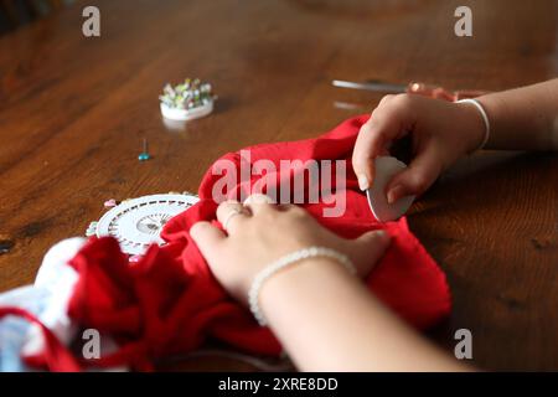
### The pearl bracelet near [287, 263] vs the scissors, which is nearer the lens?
pearl bracelet

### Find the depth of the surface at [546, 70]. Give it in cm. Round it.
109

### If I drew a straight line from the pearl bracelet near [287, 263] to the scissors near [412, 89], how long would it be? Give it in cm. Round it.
39

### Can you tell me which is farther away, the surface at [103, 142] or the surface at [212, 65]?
surface at [212, 65]

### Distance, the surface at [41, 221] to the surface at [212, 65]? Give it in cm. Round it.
41

